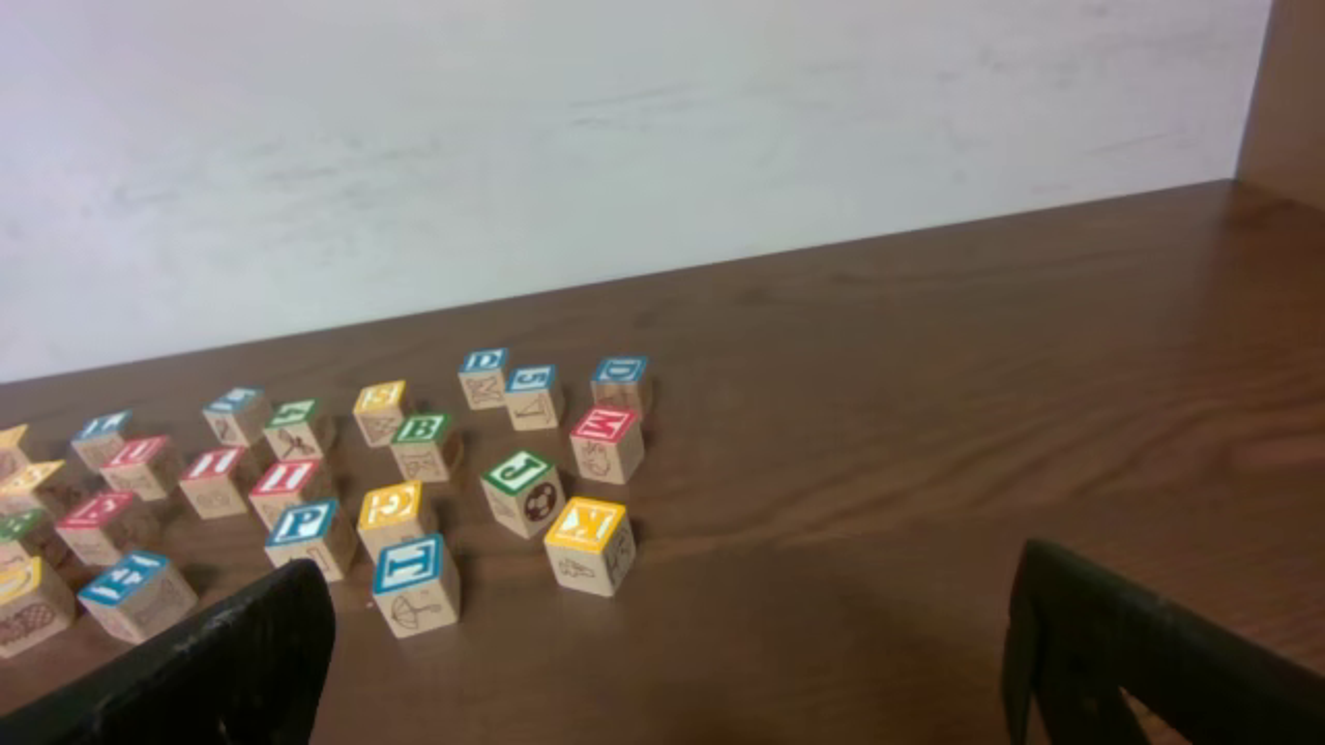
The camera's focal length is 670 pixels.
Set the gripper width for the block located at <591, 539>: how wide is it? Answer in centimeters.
It measures about 4.2 centimeters.
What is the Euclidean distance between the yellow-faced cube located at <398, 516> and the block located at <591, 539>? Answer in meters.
I get 0.104 meters.
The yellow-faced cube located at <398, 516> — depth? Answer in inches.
The depth is 13.1 inches.
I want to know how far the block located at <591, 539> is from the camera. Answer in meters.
Somewhere near 0.300 meters.
